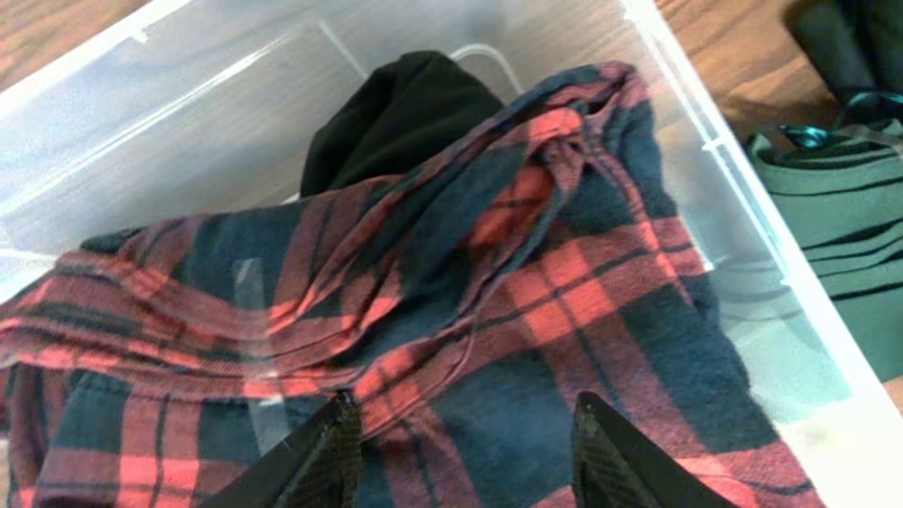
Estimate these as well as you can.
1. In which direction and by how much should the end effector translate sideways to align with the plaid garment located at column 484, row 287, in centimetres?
1.1 centimetres to the right
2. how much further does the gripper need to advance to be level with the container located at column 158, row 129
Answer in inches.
~5.2 inches
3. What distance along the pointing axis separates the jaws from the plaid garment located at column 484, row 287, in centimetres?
~6.6 centimetres
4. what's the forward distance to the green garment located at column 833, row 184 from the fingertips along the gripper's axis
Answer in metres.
~0.131 metres
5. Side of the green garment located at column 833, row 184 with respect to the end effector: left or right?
right
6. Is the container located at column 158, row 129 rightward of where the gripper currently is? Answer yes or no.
no
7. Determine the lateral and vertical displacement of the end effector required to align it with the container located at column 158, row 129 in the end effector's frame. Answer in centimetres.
12.9 centimetres to the left and 3.4 centimetres up
